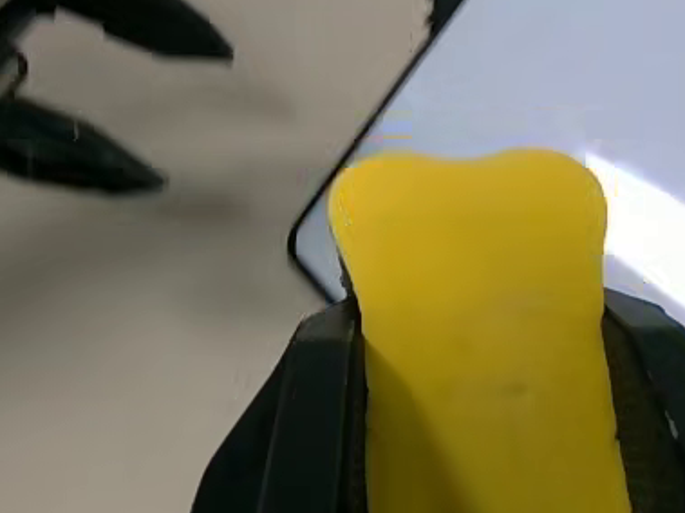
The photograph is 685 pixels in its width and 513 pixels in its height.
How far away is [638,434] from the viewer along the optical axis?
0.075m

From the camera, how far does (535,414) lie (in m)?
0.084

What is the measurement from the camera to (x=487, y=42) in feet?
0.818

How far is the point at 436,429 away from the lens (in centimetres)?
8.4

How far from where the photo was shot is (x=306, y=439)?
0.068 metres

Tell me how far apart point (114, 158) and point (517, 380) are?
7.34 inches

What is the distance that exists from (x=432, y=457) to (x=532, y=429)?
0.012m

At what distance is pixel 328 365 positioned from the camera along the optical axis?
8.0cm

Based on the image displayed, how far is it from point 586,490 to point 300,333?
0.125 ft

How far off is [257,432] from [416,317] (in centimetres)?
2.7

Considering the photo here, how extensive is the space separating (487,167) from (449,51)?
6.83 inches

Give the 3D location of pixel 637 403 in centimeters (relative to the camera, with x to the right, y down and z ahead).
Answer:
(3.2, 1.6, 7.6)

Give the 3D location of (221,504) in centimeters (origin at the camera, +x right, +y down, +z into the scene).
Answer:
(-1.1, 2.2, 6.5)

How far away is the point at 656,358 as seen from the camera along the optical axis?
7.5 cm

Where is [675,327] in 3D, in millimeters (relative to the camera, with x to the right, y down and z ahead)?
(39, 8, 81)

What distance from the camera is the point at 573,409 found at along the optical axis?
84mm

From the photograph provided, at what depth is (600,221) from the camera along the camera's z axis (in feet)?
0.310

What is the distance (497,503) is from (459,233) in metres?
0.034
